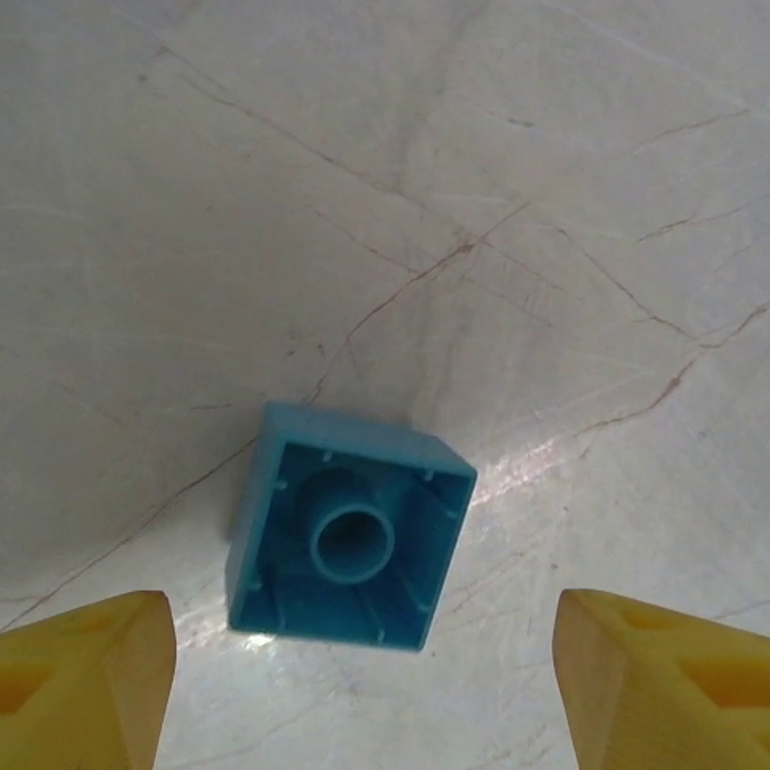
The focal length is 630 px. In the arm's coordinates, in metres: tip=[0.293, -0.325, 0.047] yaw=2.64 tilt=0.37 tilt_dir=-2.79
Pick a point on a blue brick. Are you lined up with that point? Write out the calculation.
Blue brick: at (348, 546)
Where the gripper would land: (353, 605)
Offset right in the picture ≈ 0.000 m
Offset up in the picture ≈ 0.008 m
Picture right, in the arm's axes = (cos(yaw), sin(yaw)) = (cos(2.64), sin(2.64)) = (-0.877, 0.481)
Picture up, in the arm's axes = (-sin(yaw), cos(yaw)) = (-0.481, -0.877)
Move = offset right * picture right + offset up * picture up = 0.000 * (-0.877, 0.481) + 0.008 * (-0.481, -0.877) = (-0.004, -0.007) m
Target = tip + move = (0.293, -0.325) + (-0.004, -0.007) = (0.289, -0.332) m
Distance to move = sqrt((-0.004)^2 + (-0.007)^2) = 0.008 m
Lined up (within 0.02 m)? 0.008 < 0.02, so yes
